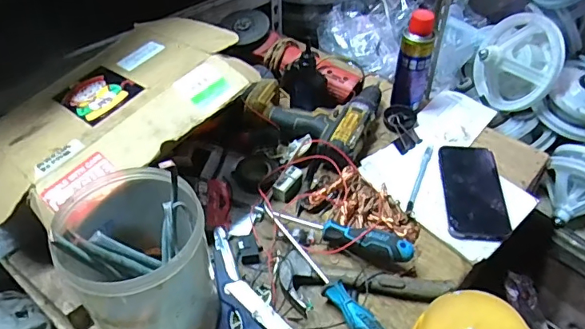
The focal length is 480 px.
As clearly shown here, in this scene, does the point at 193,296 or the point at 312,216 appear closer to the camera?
the point at 193,296

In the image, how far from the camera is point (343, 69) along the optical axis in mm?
827

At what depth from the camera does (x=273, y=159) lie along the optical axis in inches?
28.82

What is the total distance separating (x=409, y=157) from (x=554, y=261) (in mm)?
324

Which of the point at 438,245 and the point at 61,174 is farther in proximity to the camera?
the point at 438,245

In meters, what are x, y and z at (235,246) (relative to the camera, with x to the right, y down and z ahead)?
(-0.073, 0.105, 0.619)

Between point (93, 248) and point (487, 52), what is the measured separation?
2.252 feet

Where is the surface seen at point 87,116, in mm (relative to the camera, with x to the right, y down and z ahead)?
(-246, -57, 578)

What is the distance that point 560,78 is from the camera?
2.671ft

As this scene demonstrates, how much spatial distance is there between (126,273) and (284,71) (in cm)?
47.5

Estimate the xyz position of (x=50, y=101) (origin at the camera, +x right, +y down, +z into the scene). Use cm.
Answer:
(-31.8, -8.4, 63.3)

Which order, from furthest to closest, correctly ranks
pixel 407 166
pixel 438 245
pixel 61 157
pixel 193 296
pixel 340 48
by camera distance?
pixel 340 48 → pixel 407 166 → pixel 438 245 → pixel 61 157 → pixel 193 296

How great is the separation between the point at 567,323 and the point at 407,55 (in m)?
0.52

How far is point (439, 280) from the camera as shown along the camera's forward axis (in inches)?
22.81

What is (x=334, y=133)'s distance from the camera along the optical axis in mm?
701

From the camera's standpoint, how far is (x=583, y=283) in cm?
78.3

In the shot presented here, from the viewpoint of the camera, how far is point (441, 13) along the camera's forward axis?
2.623ft

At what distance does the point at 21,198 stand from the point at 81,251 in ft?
0.41

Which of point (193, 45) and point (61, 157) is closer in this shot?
point (61, 157)

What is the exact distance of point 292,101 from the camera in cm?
80.8

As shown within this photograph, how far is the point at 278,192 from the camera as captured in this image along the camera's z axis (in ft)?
2.21

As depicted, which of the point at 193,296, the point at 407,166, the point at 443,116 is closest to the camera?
the point at 193,296

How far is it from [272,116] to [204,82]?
0.599ft
